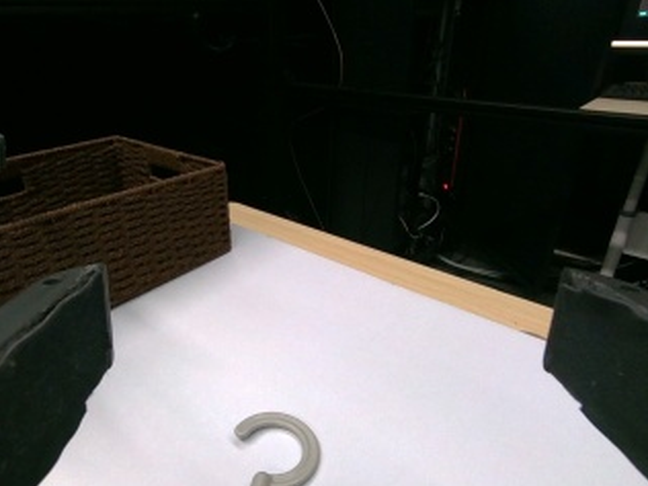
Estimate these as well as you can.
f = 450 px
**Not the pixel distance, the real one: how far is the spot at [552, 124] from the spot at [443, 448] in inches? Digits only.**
35.7

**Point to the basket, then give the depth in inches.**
[56, 226], 15.4 in

